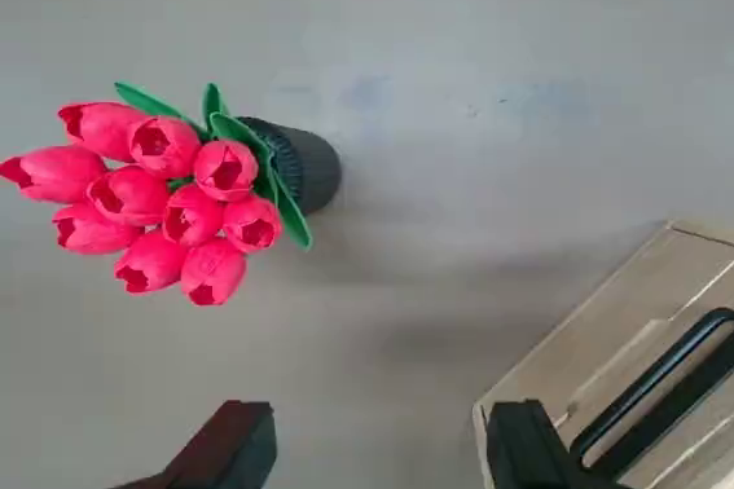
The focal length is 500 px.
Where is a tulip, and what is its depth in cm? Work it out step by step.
Position in the image: (56, 172)
Edge pixels: (53, 146), (53, 201)
Size in the image = 201 - 146 = 55 px
Actual size ≈ 3.0 cm
Depth = focal length · actual size / size in the image = 500 · 3.0 / 55 = 27.3 cm
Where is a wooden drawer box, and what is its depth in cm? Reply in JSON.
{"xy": [726, 456], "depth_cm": 29.6}
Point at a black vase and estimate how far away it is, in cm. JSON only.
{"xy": [306, 162], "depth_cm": 42.7}
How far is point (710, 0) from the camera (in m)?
0.543
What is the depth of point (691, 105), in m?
0.564
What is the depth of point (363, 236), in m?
0.599
